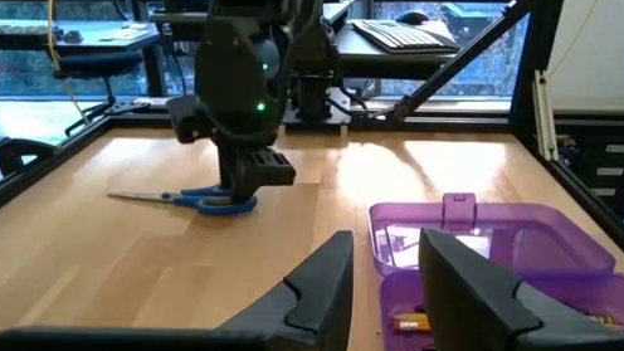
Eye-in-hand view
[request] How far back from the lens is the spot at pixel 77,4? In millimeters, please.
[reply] 3063 millimeters.
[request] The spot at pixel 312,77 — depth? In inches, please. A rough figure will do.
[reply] 28 inches.
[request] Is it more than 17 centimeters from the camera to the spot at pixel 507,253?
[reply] Yes.
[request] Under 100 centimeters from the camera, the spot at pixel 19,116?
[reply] No.
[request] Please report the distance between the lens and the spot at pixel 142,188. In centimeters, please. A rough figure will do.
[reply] 56 centimeters.
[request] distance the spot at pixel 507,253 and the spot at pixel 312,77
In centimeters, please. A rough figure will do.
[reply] 43 centimeters.
